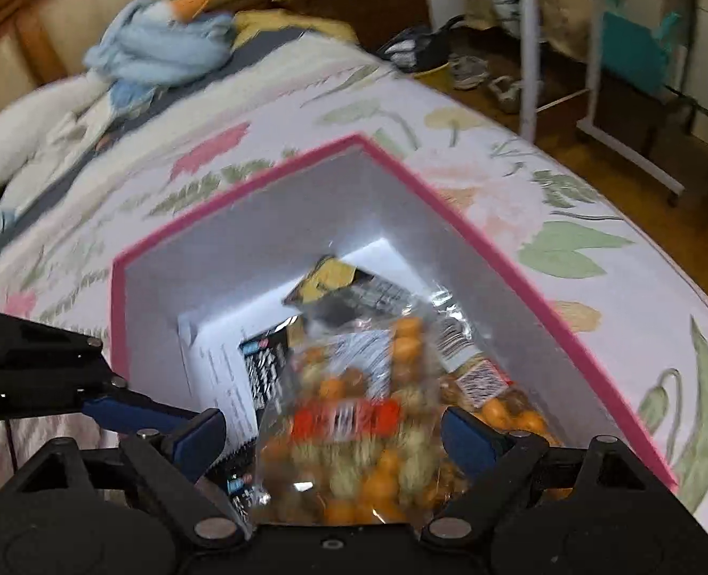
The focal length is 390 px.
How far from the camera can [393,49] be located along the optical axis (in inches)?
37.89

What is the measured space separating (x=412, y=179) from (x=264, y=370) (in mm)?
169

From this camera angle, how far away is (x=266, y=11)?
0.924 metres

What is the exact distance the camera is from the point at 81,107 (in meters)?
0.754

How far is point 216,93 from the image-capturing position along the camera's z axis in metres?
0.694

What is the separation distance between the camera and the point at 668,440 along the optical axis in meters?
0.193

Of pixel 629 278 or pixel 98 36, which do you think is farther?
pixel 98 36

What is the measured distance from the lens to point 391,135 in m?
0.454

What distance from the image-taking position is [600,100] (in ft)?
3.205

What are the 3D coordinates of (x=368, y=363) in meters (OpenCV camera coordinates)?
(0.008, 0.043, 0.226)

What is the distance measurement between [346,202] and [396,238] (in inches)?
1.97

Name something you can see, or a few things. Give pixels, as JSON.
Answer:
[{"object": "nut bag", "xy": [353, 424]}]

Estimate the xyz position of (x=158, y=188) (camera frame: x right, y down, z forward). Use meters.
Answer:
(-0.281, -0.150, 0.521)

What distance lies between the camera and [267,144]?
1.687ft

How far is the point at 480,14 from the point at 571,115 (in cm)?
68.7

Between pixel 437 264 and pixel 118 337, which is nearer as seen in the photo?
pixel 118 337

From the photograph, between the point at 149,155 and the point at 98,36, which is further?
the point at 98,36

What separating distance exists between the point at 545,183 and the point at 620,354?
19.4 cm
